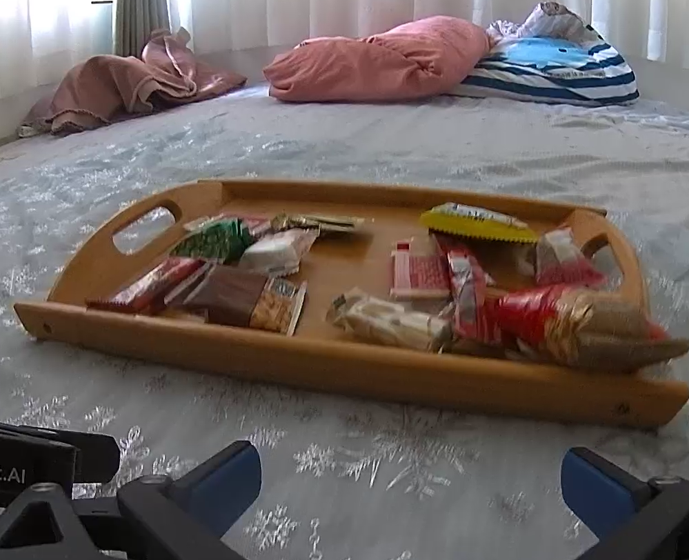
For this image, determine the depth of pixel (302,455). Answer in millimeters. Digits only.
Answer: 201
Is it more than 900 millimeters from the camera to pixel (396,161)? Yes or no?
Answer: No
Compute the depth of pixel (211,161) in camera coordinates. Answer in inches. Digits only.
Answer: 25.3
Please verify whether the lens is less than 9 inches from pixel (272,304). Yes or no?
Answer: No
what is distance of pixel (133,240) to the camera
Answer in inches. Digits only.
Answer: 16.1
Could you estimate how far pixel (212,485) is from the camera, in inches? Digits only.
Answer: 4.1
